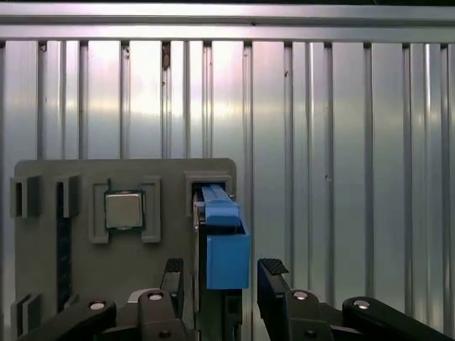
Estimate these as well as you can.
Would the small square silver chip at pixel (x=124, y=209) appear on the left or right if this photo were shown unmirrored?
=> Left.
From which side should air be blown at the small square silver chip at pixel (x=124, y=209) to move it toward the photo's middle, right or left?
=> Left.
